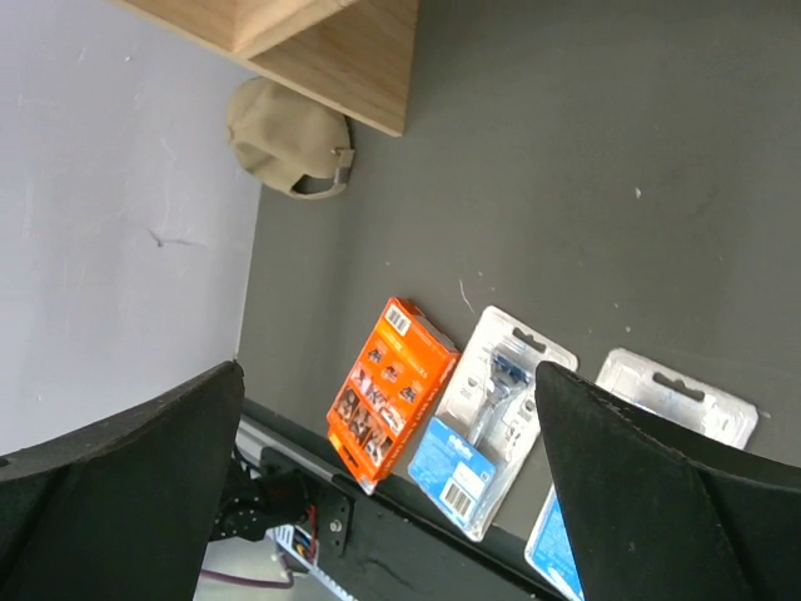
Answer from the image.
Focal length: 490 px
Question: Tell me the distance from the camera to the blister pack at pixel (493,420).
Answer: 44.5 cm

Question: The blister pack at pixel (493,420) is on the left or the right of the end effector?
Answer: right

